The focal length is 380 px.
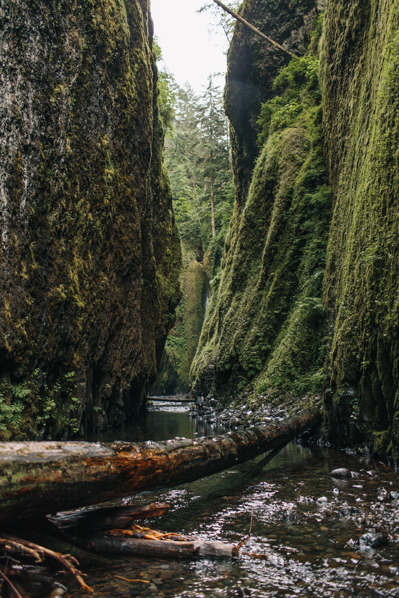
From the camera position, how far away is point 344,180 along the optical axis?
34.8 feet

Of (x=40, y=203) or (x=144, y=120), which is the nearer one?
(x=40, y=203)

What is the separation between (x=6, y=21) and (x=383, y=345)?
9.02 metres

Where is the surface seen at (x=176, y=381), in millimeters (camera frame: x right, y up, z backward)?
(-2074, -7587, -35438)

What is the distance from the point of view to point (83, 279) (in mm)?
10367

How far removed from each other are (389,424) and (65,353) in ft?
23.1

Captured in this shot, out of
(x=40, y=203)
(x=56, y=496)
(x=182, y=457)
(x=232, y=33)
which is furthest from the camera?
(x=232, y=33)

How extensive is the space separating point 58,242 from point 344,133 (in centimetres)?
856

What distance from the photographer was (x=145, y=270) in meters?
18.3

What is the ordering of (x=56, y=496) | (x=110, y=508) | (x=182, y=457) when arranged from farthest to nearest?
(x=182, y=457) → (x=110, y=508) → (x=56, y=496)

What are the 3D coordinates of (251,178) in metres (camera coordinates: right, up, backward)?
(2.87, 6.64, -21.19)

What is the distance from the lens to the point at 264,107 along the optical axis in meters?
20.3

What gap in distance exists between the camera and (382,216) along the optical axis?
6.63 m

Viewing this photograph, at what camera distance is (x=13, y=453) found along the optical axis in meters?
2.83

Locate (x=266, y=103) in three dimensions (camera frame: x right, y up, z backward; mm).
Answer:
(3490, 10173, -20047)

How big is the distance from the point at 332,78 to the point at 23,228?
36.5 ft

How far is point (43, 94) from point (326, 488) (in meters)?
9.12

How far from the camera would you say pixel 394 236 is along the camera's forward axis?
602 centimetres

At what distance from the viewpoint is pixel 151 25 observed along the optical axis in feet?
63.0

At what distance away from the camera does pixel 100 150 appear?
11.7 m

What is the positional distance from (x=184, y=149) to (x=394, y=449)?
45.3 meters

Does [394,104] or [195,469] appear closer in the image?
[195,469]

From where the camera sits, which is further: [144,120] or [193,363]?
[193,363]
